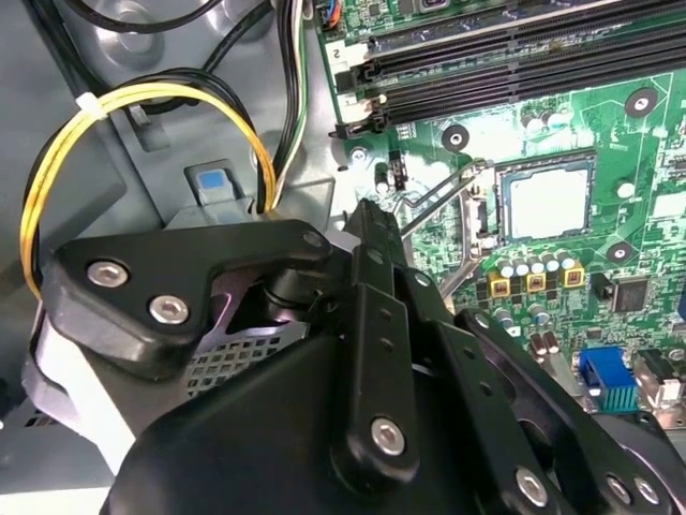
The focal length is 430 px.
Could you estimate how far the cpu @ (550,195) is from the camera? 19.1 cm.
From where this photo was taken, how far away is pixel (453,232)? 21.3 cm.
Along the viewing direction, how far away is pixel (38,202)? 12.9 cm.
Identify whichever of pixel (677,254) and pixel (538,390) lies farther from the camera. Pixel (677,254).
